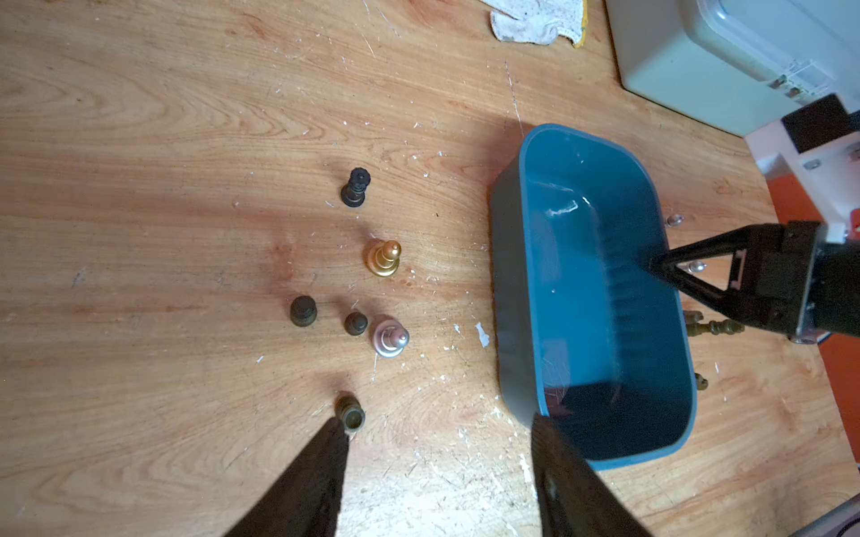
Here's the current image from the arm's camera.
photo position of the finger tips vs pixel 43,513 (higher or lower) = higher
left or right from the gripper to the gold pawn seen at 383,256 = left
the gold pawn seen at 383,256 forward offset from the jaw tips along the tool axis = 137 millimeters
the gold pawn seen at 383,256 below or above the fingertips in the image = above
